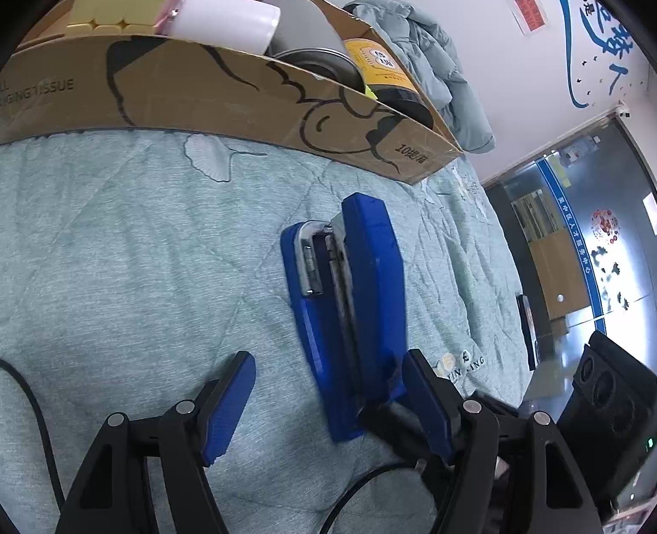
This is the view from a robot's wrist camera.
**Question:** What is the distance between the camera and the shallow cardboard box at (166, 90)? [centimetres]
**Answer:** 10.4

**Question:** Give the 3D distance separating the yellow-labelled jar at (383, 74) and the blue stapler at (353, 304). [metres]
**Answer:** 0.190

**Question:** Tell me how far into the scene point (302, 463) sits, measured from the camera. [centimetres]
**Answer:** 11.1

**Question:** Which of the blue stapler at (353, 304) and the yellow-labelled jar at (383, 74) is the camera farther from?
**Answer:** yellow-labelled jar

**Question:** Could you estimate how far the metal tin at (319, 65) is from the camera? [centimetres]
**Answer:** 12.9

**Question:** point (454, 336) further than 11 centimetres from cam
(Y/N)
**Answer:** Y

